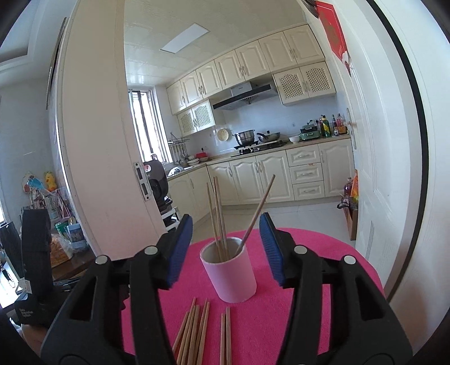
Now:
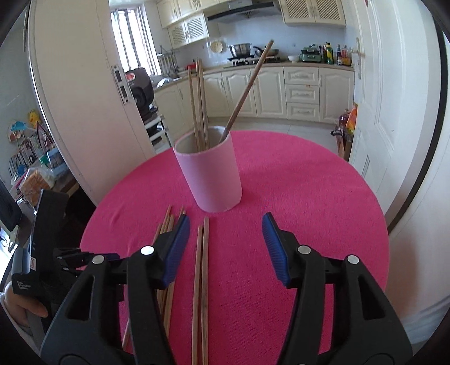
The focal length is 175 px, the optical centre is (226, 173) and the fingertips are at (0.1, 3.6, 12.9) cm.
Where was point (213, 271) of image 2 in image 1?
[235, 346]
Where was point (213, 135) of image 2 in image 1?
[231, 244]
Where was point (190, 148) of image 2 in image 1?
[212, 255]
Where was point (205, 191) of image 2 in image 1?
[226, 287]
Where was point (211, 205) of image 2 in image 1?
[231, 297]
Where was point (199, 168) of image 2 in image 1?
[222, 273]
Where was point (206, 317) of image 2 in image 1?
out of view
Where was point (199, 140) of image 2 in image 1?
[219, 248]
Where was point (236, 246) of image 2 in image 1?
[254, 327]
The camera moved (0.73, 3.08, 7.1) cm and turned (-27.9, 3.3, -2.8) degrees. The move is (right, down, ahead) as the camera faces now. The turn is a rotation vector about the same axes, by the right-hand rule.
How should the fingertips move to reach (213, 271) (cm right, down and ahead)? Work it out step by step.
Match in image 1: (235, 346)
Lens distortion: too large to triangulate
Estimated depth ≈ 18.3 cm
Right of the camera ≈ -1.5 cm
Down from the camera ≈ 11.6 cm
Offset = (right, down, depth) − fingertips = (-1.5, 11.6, 18.3) − (0.1, 3.6, 12.9) = (-1.6, 8.0, 5.4) cm
Is that point where the fingertips would close? no
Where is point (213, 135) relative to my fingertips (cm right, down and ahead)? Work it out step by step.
Match in image 1: (231, 244)
Lens distortion: too large to triangulate
Estimated depth ≈ 25.1 cm
Right of the camera ≈ -1.9 cm
Down from the camera ≈ -5.6 cm
Offset = (right, down, depth) − fingertips = (-1.9, -5.6, 25.1) − (0.1, 3.6, 12.9) = (-2.0, -9.2, 12.2) cm
Is that point where the fingertips would close? no
